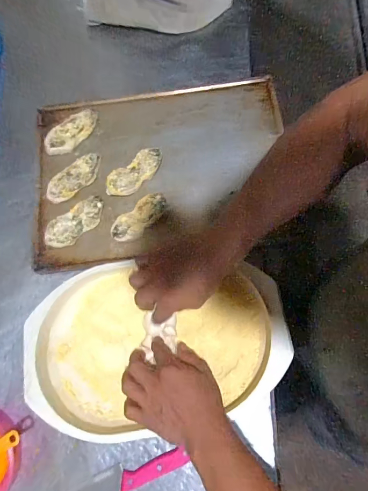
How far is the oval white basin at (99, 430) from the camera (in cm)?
50.4
